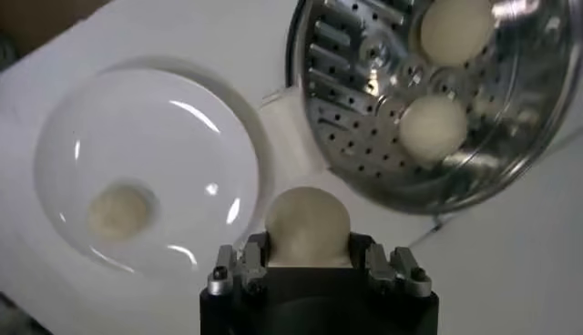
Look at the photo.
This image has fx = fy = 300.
Operator: Which has more distance from the camera: point (521, 285) or point (47, 123)?
Robot: point (521, 285)
Operator: What is the depth value of point (401, 199)? I need it in cm.
Robot: 32.6
Operator: What's the distance from my viewpoint to point (447, 292)? I need it in cm.
Robot: 60.8
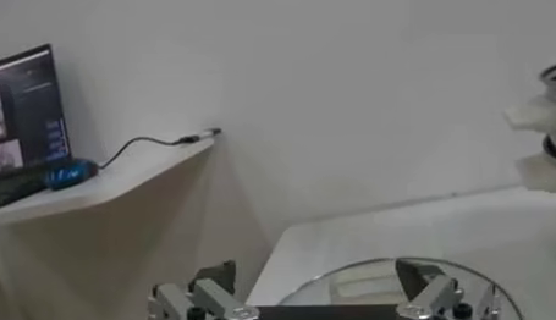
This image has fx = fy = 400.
Operator: Which has more distance from the camera: point (213, 225) or point (434, 97)?
Robot: point (213, 225)
Operator: What is the depth value of point (240, 258)? I need it in cm.
Robot: 84.1
Operator: What's the distance from my viewpoint to point (368, 3)? I need it in cm.
Robot: 67.0
